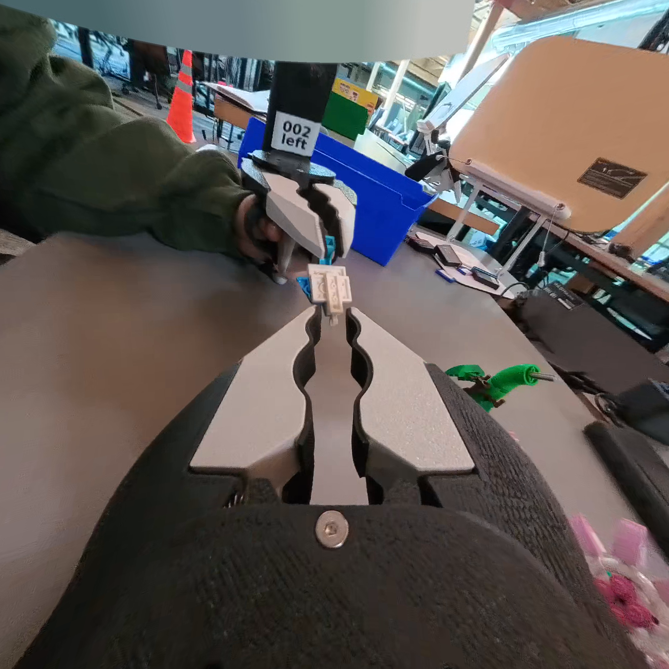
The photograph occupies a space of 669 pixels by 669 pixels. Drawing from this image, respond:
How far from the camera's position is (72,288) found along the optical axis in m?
0.201

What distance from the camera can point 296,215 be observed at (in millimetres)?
171

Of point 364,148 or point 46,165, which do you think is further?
point 364,148

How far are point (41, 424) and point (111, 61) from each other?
19.195 feet

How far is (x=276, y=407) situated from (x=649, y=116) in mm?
663

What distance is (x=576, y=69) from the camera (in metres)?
0.461

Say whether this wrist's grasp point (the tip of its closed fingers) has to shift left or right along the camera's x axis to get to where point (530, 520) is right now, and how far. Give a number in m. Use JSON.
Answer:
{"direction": "right", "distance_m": 0.039}

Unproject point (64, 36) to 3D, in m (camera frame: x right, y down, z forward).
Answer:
(-3.577, -3.951, 3.725)

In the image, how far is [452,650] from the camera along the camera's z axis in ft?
0.124

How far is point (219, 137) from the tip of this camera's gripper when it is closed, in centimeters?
78.2

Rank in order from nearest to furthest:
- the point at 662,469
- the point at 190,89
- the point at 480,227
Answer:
the point at 662,469
the point at 480,227
the point at 190,89

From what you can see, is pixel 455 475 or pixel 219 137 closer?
pixel 455 475

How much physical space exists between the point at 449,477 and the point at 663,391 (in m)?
0.452

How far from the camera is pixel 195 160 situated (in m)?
0.268

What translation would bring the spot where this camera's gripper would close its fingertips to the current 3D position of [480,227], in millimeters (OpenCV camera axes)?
(398, -279, 612)

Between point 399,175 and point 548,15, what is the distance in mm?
6239

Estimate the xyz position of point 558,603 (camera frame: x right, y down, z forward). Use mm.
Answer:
(33, 40, 42)

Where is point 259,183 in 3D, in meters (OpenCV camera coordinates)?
(-0.051, -0.101, 0.188)

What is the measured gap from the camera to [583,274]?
5.331 feet

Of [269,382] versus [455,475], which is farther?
[269,382]

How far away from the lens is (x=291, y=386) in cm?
8.6

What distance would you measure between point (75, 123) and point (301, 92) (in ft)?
0.621

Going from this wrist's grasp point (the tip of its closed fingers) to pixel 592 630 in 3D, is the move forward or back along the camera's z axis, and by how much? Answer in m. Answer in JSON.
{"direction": "back", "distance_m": 0.111}

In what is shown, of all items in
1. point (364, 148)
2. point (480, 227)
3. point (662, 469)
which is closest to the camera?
point (662, 469)

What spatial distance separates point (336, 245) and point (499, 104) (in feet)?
1.994

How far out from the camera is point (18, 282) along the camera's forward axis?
18.9cm

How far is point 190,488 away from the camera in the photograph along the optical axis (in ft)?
0.198
